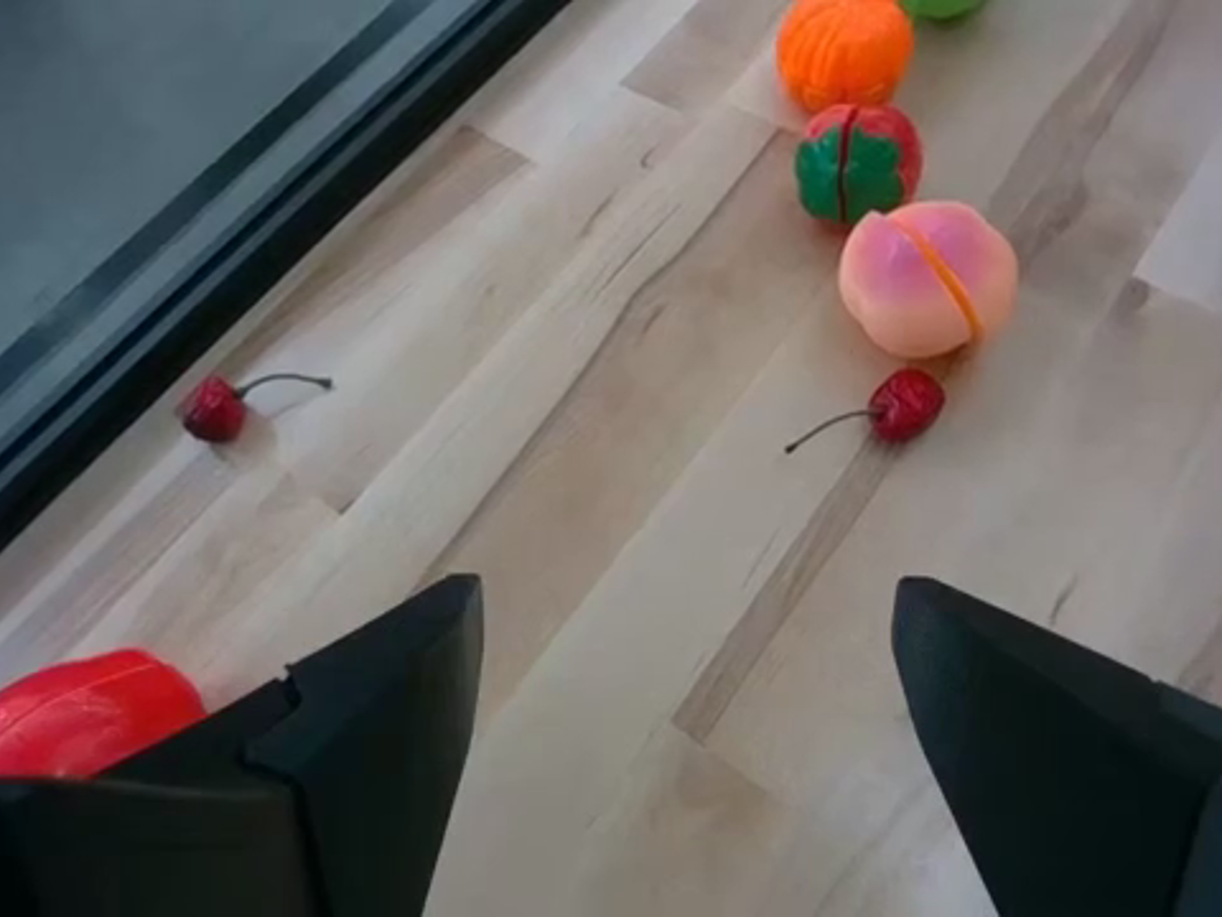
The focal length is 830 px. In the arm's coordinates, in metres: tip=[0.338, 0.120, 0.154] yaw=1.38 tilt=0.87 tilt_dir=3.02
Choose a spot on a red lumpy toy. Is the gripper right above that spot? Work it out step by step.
Red lumpy toy: pixel (77, 714)
Where the gripper would land: (692, 787)
Offset right in the image ≈ -0.167 m
Offset up in the image ≈ 0.015 m
Image right, in the arm's axes = (cos(yaw), sin(yaw)) = (cos(1.38), sin(1.38)) = (0.190, 0.982)
Image up, in the arm's axes = (-sin(yaw), cos(yaw)) = (-0.982, 0.190)
Move = offset right * image right + offset up * image up = -0.167 * (0.190, 0.982) + 0.015 * (-0.982, 0.190) = (-0.046, -0.161) m
New position = tip + move = (0.338, 0.120) + (-0.046, -0.161) = (0.292, -0.041) m
Length of the move = sqrt((-0.046)^2 + (-0.161)^2) = 0.167 m
Lined up (within 0.02 m)? 0.167 >= 0.02, so no
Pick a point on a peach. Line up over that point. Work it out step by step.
Peach: pixel (933, 276)
Where the gripper would land: (692, 787)
Offset right in the image ≈ 0.081 m
Offset up in the image ≈ 0.140 m
Image right, in the arm's axes = (cos(yaw), sin(yaw)) = (cos(1.38), sin(1.38)) = (0.190, 0.982)
Image up, in the arm's axes = (-sin(yaw), cos(yaw)) = (-0.982, 0.190)
Move = offset right * image right + offset up * image up = 0.081 * (0.190, 0.982) + 0.140 * (-0.982, 0.190) = (-0.122, 0.106) m
New position = tip + move = (0.338, 0.120) + (-0.122, 0.106) = (0.216, 0.226) m
Length of the move = sqrt((-0.122)^2 + 0.106^2) = 0.162 m
Already lined up (within 0.02 m)? 0.162 >= 0.02, so no
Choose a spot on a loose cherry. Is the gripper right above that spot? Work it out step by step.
Loose cherry: pixel (215, 411)
Where the gripper would land: (692, 787)
Offset right in the image ≈ -0.166 m
Offset up in the image ≈ 0.128 m
Image right, in the arm's axes = (cos(yaw), sin(yaw)) = (cos(1.38), sin(1.38)) = (0.190, 0.982)
Image up, in the arm's axes = (-sin(yaw), cos(yaw)) = (-0.982, 0.190)
Move = offset right * image right + offset up * image up = -0.166 * (0.190, 0.982) + 0.128 * (-0.982, 0.190) = (-0.157, -0.139) m
New position = tip + move = (0.338, 0.120) + (-0.157, -0.139) = (0.181, -0.019) m
Length of the move = sqrt((-0.157)^2 + (-0.139)^2) = 0.210 m
Lined up (within 0.02 m)? 0.210 >= 0.02, so no
